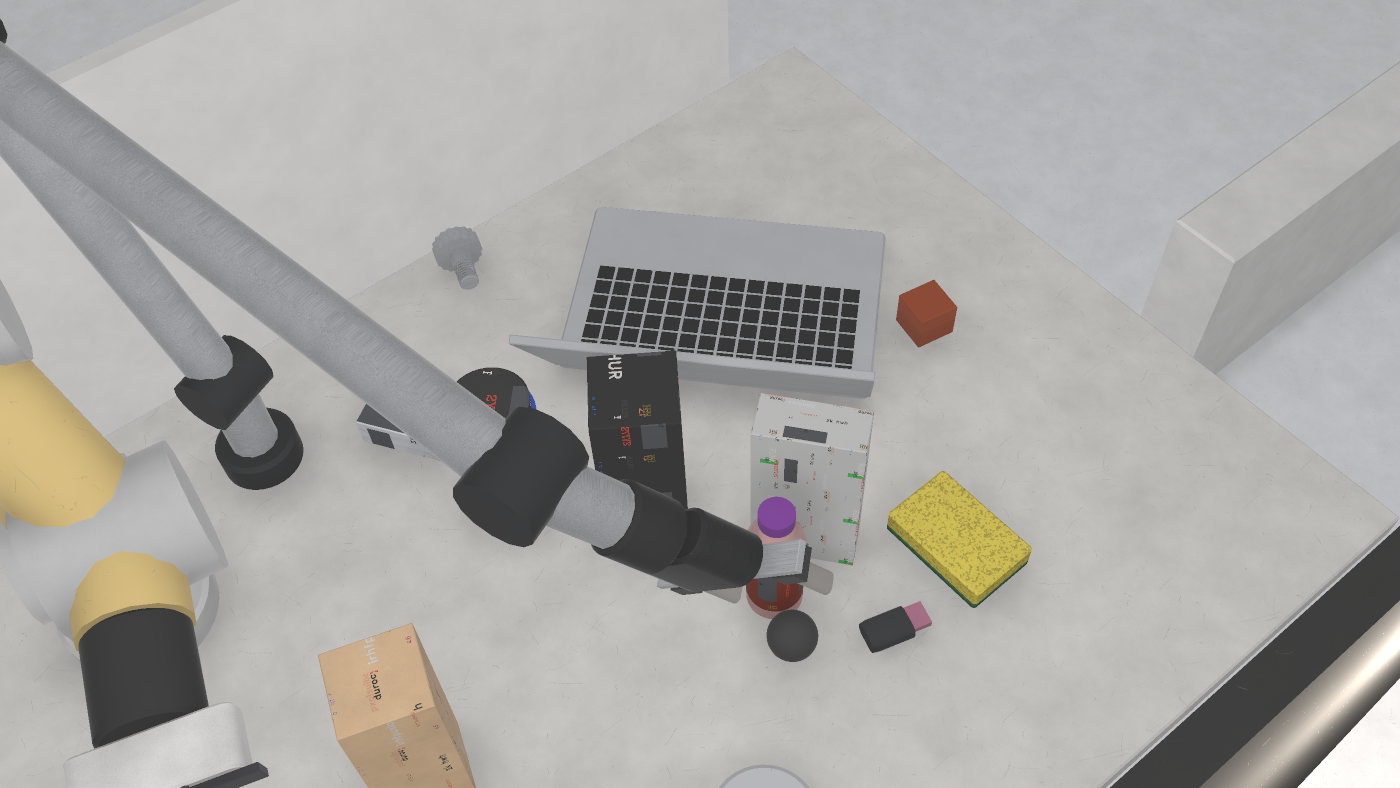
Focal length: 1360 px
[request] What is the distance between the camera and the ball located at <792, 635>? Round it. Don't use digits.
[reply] forty-three inches
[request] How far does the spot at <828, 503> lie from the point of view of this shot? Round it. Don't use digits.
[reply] forty-four inches
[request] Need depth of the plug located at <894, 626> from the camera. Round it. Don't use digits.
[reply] forty-five inches
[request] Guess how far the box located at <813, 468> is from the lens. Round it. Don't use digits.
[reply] forty-two inches
